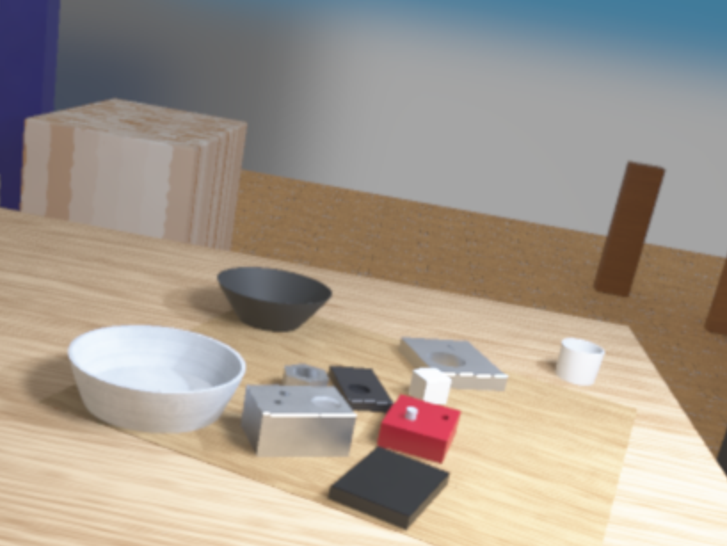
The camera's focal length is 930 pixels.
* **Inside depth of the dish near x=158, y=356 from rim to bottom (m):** 0.034m
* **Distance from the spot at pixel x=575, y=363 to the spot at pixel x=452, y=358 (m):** 0.136m
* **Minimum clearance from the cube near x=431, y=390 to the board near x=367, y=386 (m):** 0.029m
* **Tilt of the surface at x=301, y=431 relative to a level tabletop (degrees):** 90°
